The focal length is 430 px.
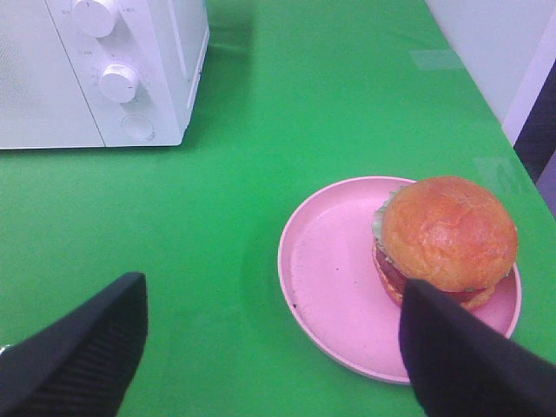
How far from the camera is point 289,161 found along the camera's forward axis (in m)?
0.508

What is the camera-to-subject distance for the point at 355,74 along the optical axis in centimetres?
62.4

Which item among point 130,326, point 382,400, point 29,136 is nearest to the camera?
point 130,326

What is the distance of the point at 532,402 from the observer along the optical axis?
6.8cm

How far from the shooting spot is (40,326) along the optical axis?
37.9cm

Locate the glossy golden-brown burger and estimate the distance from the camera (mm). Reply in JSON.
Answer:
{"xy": [445, 237], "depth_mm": 308}

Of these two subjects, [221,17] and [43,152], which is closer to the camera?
[43,152]

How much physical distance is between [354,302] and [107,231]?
10.12 inches

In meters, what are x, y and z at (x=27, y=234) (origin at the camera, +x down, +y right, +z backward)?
(0.043, -0.257, -0.449)

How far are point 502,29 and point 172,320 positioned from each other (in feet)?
1.654

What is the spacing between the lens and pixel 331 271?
1.309 ft

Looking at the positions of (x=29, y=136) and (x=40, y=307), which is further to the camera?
(x=29, y=136)

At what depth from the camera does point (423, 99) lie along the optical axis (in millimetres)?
578

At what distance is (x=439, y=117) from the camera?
1.810 ft

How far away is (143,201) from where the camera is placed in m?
0.473

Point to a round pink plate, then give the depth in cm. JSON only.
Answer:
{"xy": [334, 278], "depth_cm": 39.4}

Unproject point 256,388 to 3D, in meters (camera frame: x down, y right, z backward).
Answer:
(0.150, -0.017, -0.336)

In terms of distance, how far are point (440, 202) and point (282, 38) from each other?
18.70 inches

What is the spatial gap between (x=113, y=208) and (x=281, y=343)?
0.237 metres
